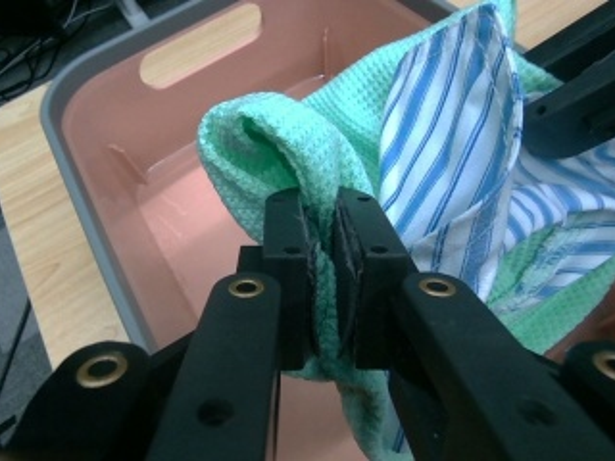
In the real scene, the green waffle-weave cloth @ (266, 145) and the point at (248, 139) are separated by 0.2 inches, point to point.
Between the point at (131, 362) and the green waffle-weave cloth @ (266, 145), the lens is nearest to the point at (131, 362).
Of the point at (521, 442) and the point at (529, 75), the more remote from the camera is the point at (529, 75).
Seen from the camera, of the point at (416, 344) and the point at (567, 91) the further one is the point at (567, 91).
The segment joining the point at (521, 442) and the point at (567, 91) has a length of 4.2 inches.
Comparing the point at (248, 139) with the point at (271, 310), the nearer to the camera is the point at (271, 310).
